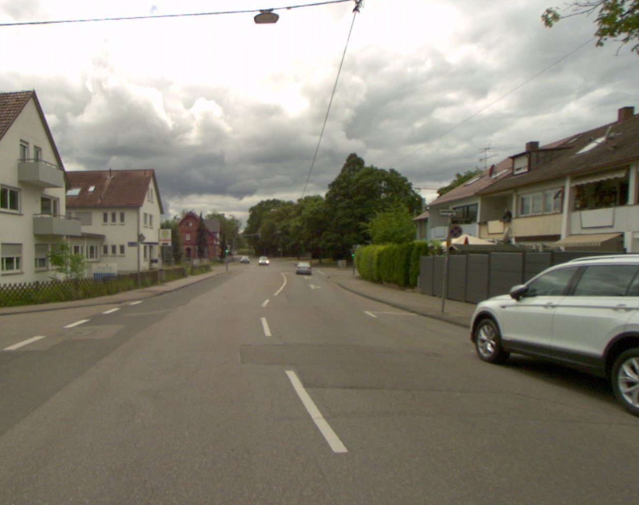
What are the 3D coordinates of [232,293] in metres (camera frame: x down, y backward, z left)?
(1.69, -18.98, 3.70)

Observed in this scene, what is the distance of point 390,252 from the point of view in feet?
104

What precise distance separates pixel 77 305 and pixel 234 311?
749cm

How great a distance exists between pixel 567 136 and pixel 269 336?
34518mm

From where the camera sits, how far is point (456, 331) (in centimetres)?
1183

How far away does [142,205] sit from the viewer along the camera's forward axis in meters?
42.2

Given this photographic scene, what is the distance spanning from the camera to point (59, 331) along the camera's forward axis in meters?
10.6

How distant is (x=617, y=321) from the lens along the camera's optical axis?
19.4 feet

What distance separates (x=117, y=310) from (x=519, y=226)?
2441 centimetres

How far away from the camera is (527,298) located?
24.5 ft

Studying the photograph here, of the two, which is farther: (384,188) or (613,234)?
(384,188)

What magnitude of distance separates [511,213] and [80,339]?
28493mm

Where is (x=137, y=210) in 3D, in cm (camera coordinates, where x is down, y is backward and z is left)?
(-403, -4268, 1758)

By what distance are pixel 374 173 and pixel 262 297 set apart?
67991mm

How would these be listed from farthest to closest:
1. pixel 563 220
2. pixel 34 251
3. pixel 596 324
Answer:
pixel 563 220, pixel 34 251, pixel 596 324

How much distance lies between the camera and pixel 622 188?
87.2 ft

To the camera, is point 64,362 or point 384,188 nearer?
point 64,362

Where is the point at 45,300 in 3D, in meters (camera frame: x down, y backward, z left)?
(1.83, -16.23, 10.55)

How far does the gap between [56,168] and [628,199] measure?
28347mm

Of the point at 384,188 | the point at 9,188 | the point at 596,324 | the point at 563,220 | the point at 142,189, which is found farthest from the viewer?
the point at 384,188

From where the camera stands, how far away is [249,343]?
8.50 metres

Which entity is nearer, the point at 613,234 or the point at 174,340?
the point at 174,340

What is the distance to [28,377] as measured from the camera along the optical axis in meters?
6.44
